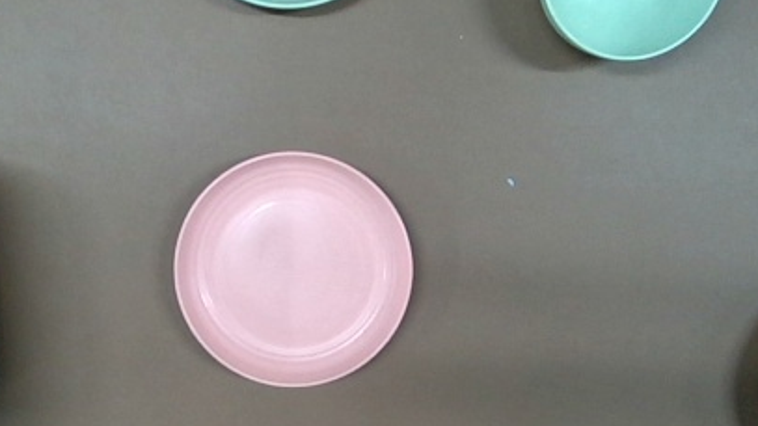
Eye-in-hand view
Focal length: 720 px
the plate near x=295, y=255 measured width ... 0.202 m
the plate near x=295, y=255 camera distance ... 0.626 m
